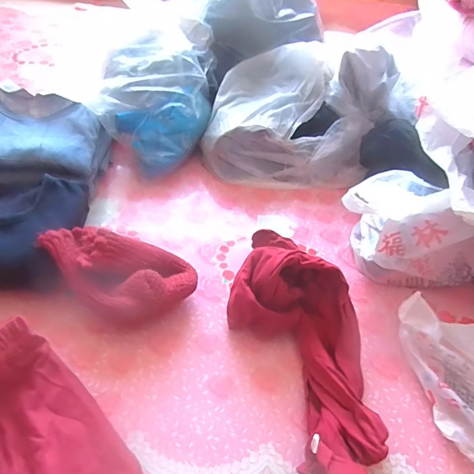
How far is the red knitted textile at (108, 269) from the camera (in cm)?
62.0
